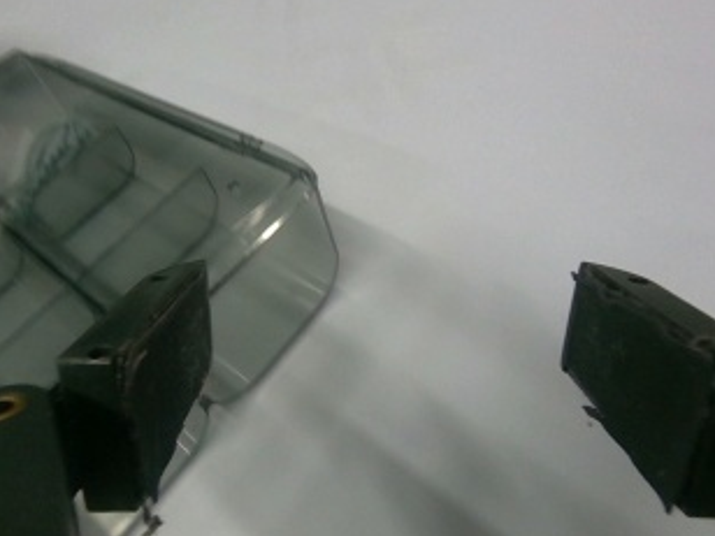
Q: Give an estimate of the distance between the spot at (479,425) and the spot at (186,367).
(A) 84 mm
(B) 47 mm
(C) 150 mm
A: A
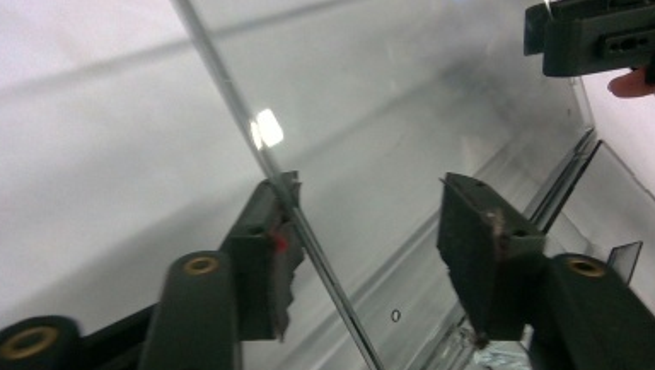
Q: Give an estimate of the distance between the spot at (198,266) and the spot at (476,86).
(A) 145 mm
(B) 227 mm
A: B
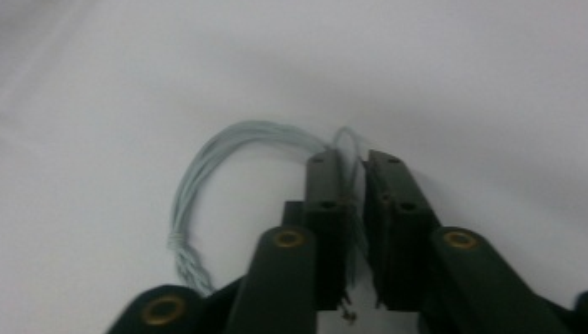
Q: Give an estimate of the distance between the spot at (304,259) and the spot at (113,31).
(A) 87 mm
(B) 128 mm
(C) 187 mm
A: B
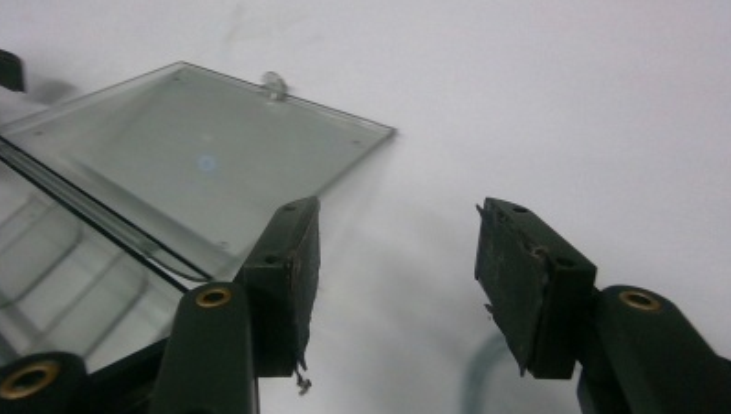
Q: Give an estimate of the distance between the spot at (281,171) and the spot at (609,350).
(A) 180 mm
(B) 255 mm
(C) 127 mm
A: A
